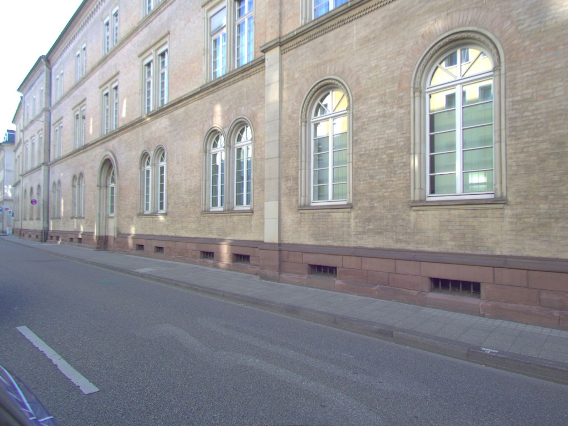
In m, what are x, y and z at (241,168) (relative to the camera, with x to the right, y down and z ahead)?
(-1.36, -1.38, 11.42)

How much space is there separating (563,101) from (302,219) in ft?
17.1

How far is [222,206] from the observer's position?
39.0ft

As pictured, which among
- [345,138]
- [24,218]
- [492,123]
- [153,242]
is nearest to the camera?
[492,123]

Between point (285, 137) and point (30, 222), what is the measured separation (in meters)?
31.8

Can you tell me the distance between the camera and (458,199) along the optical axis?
579 cm

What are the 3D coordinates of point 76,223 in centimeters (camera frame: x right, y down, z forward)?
(-1304, 62, 2283)

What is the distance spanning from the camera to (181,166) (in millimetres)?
13194

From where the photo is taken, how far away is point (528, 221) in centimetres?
507

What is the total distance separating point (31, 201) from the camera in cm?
3215

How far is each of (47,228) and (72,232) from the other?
271 inches

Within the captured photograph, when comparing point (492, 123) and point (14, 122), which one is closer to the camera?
point (492, 123)

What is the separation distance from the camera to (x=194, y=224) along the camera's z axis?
490 inches

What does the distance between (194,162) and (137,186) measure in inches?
195

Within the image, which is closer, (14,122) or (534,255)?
(534,255)

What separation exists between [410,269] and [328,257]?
190 cm

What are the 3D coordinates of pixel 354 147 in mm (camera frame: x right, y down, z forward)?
(1475, -1316, 7312)

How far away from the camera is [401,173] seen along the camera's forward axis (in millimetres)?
6539

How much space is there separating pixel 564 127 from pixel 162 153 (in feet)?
44.5

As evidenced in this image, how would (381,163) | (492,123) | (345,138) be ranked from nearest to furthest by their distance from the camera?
(492,123), (381,163), (345,138)

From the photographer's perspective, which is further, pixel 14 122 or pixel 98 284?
pixel 14 122

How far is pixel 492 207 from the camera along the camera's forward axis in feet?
17.7

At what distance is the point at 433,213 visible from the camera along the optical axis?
608 centimetres
